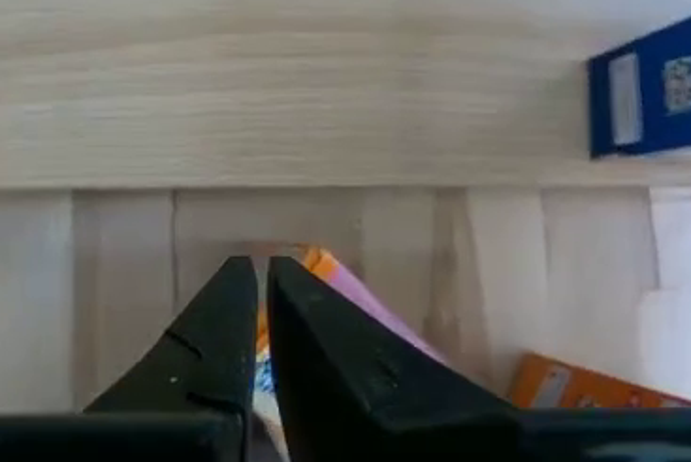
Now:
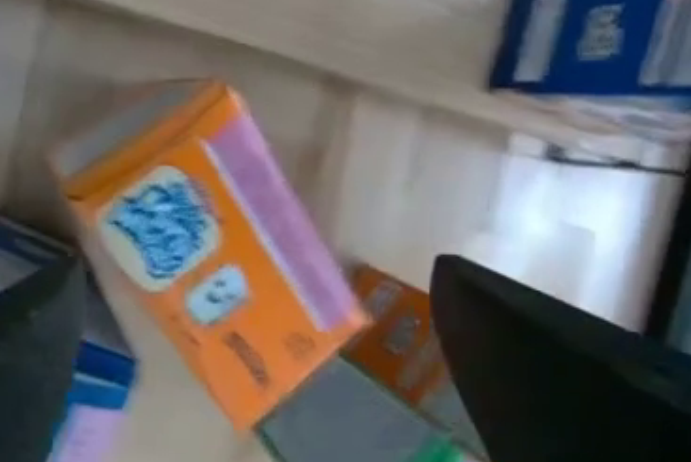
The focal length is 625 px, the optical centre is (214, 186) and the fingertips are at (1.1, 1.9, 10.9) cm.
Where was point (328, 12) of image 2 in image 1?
[412, 135]
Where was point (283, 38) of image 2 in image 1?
[378, 170]
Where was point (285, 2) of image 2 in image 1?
[370, 141]
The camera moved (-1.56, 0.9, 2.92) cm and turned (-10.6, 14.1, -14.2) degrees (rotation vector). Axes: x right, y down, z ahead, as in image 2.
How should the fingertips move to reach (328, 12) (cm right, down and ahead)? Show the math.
Match in image 1: (412, 135)
Lens distortion: small
Corrected for the turn = (412, 135) rotated by (10.6, -14.1, 14.2) degrees = (276, 53)
Disparity in x = 276 - 328 = -52 px
Pixels from centre = 276 - 214 = 62 px
Depth = (focal length · move right - pixels from centre · move ahead) / disparity = (625 · (-1.56) - 62 · 2.92) / (-52) = (-975 - 181.04) / (-52) = -1156.04 / (-52) = 22.2 cm
Right of the camera = (x - centre x) · depth / focal length = (328 - 214) · 22.2 / 625 = 4.0 cm
Down from the camera = (y - centre y) · depth / focal length = (12 - 186) · 22.2 / 625 = -6.2 cm
From the fingertips = (right, down, depth) - fingertips = (4.0, -6.2, 22.2) - (1.1, 1.9, 10.9) = (2.9, -8.1, 11.3) cm
Between the fingers? no
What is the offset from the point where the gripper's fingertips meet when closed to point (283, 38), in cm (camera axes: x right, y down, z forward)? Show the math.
Match in image 1: (378, 170)
Lens distortion: small
Corrected for the turn = (378, 170) rotated by (10.6, -14.1, 14.2) degrees = (236, 77)
Disparity in x = 236 - 283 = -47 px
Pixels from centre = 236 - 214 = 22 px
Depth = (focal length · move right - pixels from centre · move ahead) / disparity = (625 · (-1.56) - 22 · 2.92) / (-47) = (-975 - 64.24) / (-47) = -1039.24 / (-47) = 22.1 cm
Right of the camera = (x - centre x) · depth / focal length = (283 - 214) · 22.1 / 625 = 2.4 cm
Down from the camera = (y - centre y) · depth / focal length = (38 - 186) · 22.1 / 625 = -5.2 cm
From the fingertips = (right, down, depth) - fingertips = (2.4, -5.2, 22.1) - (1.1, 1.9, 10.9) = (1.3, -7.1, 11.2) cm
Between the fingers? no
